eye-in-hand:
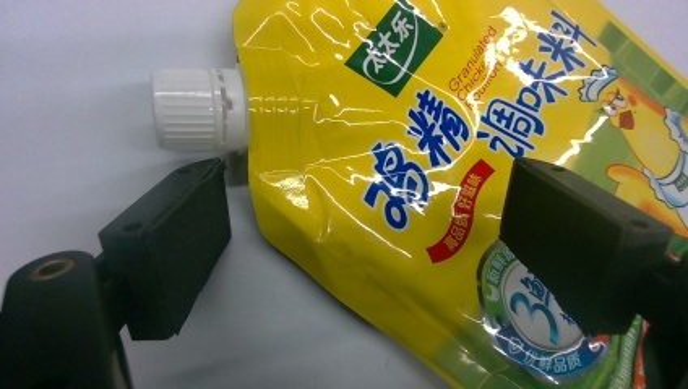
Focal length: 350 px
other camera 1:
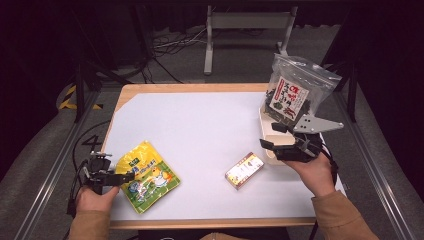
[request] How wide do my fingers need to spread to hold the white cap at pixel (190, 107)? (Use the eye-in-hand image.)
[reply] It's about 0.8 in across.
